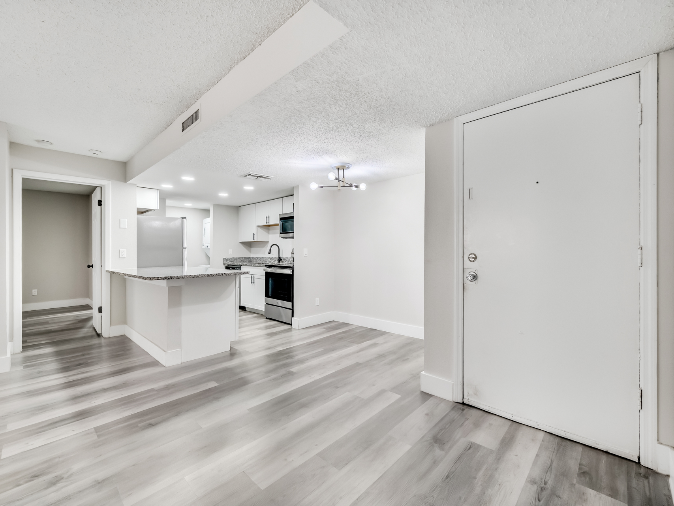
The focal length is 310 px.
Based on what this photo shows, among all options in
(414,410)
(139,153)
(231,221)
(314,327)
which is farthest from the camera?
(231,221)

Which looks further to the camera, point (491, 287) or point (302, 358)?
point (302, 358)

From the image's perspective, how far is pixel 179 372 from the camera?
300 centimetres

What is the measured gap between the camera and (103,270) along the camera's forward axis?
434 centimetres

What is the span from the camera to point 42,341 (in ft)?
13.2

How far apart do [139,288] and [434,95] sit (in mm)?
3884

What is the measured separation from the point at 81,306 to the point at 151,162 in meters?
4.80

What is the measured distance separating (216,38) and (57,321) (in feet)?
18.5

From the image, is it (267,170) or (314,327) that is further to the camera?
(314,327)

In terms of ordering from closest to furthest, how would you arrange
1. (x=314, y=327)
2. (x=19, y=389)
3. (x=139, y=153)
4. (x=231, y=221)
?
(x=19, y=389)
(x=139, y=153)
(x=314, y=327)
(x=231, y=221)

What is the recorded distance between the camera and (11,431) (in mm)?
2031

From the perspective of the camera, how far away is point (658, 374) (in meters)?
1.56

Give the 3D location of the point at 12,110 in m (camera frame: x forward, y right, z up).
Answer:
(2.75, -2.78, 1.22)

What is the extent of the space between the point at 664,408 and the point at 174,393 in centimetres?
317

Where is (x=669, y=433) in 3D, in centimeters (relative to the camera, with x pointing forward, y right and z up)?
(152, 169, -92)

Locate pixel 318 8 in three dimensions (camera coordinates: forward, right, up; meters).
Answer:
(1.47, -0.09, 1.16)

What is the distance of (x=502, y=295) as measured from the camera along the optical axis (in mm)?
2124

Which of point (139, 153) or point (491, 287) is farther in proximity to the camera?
point (139, 153)

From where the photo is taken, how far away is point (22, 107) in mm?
2690

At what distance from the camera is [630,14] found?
4.28ft

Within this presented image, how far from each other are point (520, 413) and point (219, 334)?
9.72ft

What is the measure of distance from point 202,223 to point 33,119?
18.6ft

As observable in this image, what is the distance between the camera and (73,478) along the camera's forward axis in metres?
1.61
